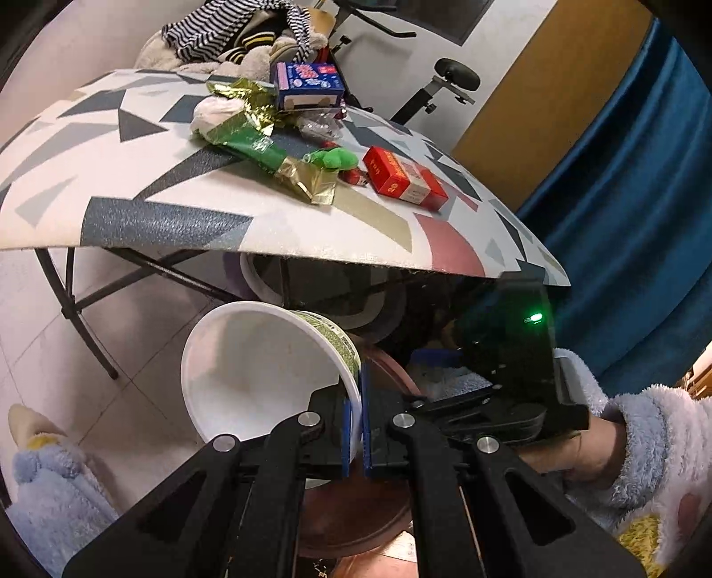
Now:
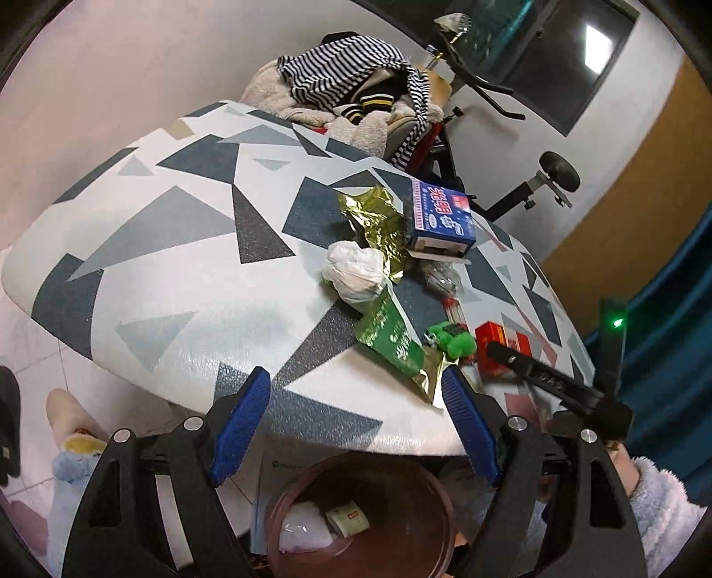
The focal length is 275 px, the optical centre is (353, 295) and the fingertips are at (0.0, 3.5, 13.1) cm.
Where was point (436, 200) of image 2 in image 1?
[301, 71]
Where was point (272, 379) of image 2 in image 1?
[134, 197]
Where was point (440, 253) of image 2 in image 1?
[310, 107]
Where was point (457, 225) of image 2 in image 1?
[323, 82]
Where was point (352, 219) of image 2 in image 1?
[219, 94]
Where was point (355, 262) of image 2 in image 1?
[214, 105]
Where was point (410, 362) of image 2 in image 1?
[269, 151]
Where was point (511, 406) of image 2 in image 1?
[423, 224]
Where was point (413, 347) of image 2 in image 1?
[274, 145]
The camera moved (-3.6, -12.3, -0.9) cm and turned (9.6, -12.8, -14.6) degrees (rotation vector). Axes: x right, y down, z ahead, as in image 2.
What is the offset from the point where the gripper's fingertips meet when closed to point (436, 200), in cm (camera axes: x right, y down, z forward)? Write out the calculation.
In image 1: (301, 71)
Lens distortion: too large to triangulate
Depth ≈ 31.2 cm
Right of the camera ≈ 10.1 cm
Down from the camera ≈ -11.6 cm
From the fingertips = (right, down, depth) - fingertips = (10.1, -11.6, 31.2) - (0.0, 3.5, 13.1) = (10.1, -15.1, 18.1) cm
Is that point where the fingertips would close? no
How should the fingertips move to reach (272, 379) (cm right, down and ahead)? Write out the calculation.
In image 1: (134, 197)
Lens distortion: too large to triangulate
Depth ≈ 16.9 cm
Right of the camera ≈ -5.4 cm
Down from the camera ≈ 5.6 cm
From the fingertips = (right, down, depth) - fingertips = (-5.4, 5.6, 16.9) - (0.0, 3.5, 13.1) = (-5.4, 2.1, 3.8) cm
Is that point where the fingertips would close? no
